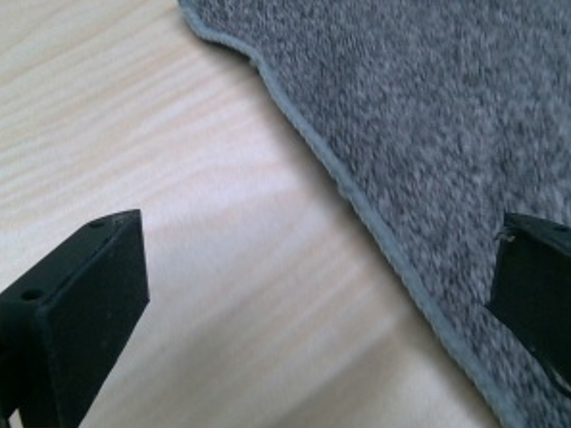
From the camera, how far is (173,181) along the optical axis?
145 mm

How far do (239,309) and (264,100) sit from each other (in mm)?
82

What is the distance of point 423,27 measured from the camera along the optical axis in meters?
0.187

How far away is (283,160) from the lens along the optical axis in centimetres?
15.2

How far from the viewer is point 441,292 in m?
0.133

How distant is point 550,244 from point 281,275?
0.248 feet

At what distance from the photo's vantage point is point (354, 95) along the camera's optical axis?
0.165 m

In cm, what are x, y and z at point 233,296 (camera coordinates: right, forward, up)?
(-1.6, 12.9, -2.6)

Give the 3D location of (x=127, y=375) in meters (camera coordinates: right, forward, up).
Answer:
(-0.045, 0.117, -0.046)

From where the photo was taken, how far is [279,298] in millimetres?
130

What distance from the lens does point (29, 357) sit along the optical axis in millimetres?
63

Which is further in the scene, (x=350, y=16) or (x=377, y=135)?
(x=350, y=16)

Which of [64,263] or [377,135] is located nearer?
[64,263]

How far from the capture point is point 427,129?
0.529ft

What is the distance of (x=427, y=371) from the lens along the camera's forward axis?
0.404ft

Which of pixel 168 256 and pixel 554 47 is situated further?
pixel 554 47

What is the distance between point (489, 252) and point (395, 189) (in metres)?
0.038

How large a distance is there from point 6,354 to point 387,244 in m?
0.105

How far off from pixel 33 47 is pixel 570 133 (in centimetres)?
21.8

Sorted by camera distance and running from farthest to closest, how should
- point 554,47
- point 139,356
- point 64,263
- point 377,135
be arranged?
point 554,47
point 377,135
point 139,356
point 64,263

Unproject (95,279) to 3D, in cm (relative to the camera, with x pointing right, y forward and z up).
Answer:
(-3.4, 7.4, -1.2)

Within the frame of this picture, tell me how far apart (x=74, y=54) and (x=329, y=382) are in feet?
0.518

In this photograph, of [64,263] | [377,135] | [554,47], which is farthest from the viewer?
[554,47]
